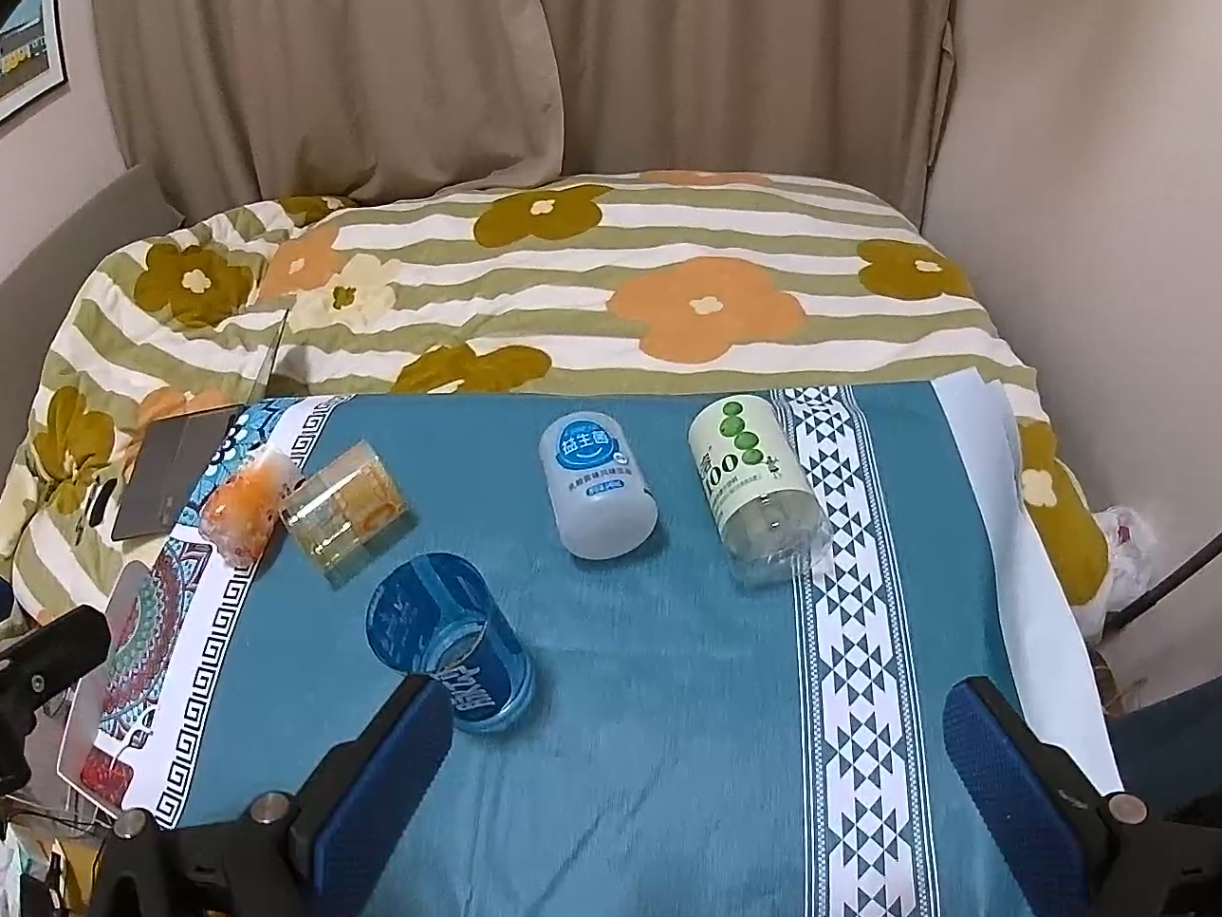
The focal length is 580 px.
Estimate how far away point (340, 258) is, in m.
0.958
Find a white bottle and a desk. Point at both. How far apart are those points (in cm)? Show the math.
White bottle: at (596, 487), depth ≈ 31.9 cm
Desk: at (656, 800), depth ≈ 27.2 cm
Difference across the image ≈ 16.4 cm
Depth difference = 31.9 - 27.2 = 4.7 cm
Total distance = √(difference across the image² + depth difference²) = √(16.4² + 4.7²) = 17.1 cm
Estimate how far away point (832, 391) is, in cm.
47.9
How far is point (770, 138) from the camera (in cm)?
121.0
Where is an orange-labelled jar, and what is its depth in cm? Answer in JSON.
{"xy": [344, 511], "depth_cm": 32.2}
